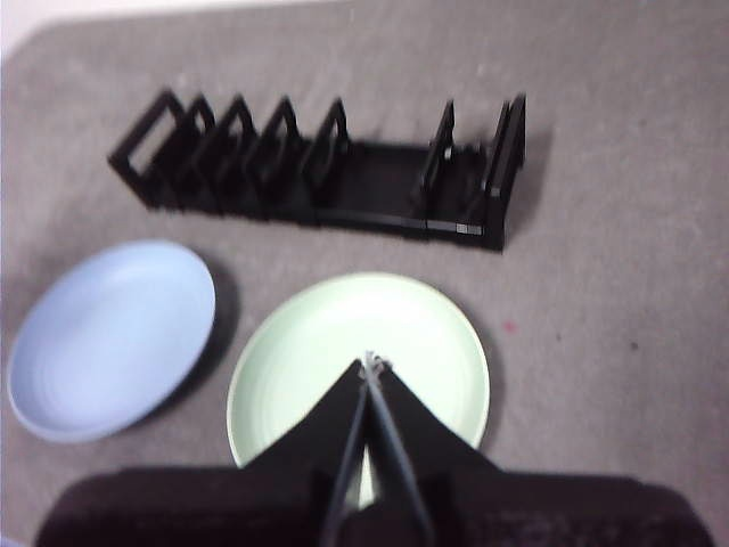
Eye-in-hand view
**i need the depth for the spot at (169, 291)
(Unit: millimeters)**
509mm

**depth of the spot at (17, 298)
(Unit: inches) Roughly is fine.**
22in

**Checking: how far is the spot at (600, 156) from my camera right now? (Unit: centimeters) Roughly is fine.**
48cm

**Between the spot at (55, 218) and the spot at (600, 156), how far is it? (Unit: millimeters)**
608mm

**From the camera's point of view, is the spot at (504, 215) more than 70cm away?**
no

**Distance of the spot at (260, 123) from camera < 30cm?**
no

